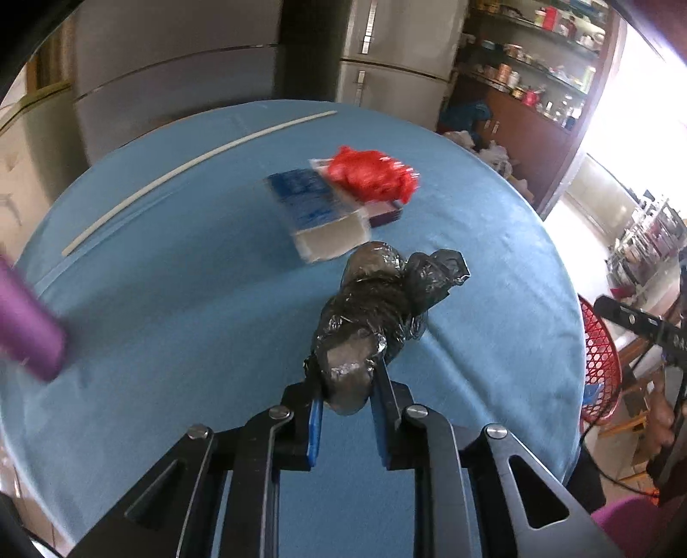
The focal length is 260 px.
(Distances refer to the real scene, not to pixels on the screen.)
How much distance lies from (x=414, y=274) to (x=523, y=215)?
0.338 m

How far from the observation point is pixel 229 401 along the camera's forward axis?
13.6cm

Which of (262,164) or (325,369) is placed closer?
(325,369)

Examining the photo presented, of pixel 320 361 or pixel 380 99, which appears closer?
pixel 320 361

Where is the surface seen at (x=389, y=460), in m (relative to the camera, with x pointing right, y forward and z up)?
(0.014, 0.068, -0.050)

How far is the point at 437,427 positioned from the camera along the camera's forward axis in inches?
2.75

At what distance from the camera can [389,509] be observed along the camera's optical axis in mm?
109

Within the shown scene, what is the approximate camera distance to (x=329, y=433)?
0.134 meters

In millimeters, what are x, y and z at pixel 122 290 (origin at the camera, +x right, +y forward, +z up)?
(-185, 163, 3)

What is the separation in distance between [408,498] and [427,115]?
47.59 inches

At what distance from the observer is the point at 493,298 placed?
21.2 cm

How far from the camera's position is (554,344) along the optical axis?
0.190 meters

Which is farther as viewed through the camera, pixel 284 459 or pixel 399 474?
pixel 399 474

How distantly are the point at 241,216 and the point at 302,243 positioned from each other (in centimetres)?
9.2

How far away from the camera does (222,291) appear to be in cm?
17.9

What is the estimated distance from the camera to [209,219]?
22.3 cm

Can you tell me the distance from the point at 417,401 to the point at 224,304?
5.72 inches

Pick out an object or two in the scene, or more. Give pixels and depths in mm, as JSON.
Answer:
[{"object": "crumpled black plastic bag", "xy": [378, 308], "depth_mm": 116}, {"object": "crumpled red bag", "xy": [369, 173], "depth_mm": 199}, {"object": "blue table", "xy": [172, 308], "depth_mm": 164}, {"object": "long white stick", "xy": [191, 164], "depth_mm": 284}]
